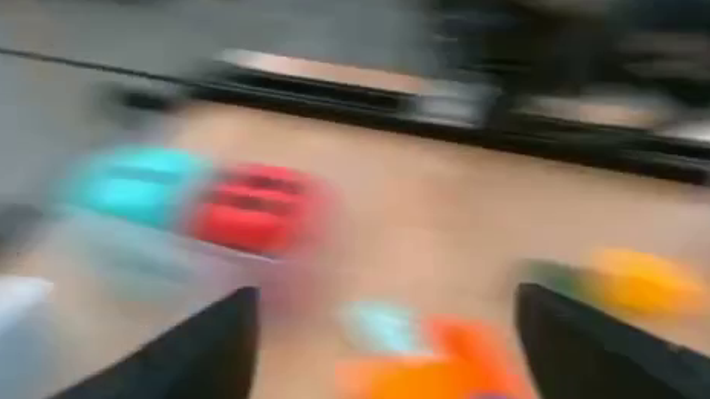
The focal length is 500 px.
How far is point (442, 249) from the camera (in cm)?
41.8
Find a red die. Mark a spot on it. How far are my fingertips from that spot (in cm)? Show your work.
Where the fingertips would meet: at (384, 302), depth ≈ 11.0 cm
Red die: at (259, 207), depth ≈ 31.7 cm
Ahead = object depth - fingertip depth = 31.7 - 11.0 = 20.7 cm
Right of the fingertips ≈ -6.1 cm
Down from the fingertips ≈ -2.4 cm
Total distance = √(ahead² + right² + down²) = √(20.7² + (-6.1)² + (-2.4)²) = 21.7 cm
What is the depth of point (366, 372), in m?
0.284
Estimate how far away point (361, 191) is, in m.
0.481
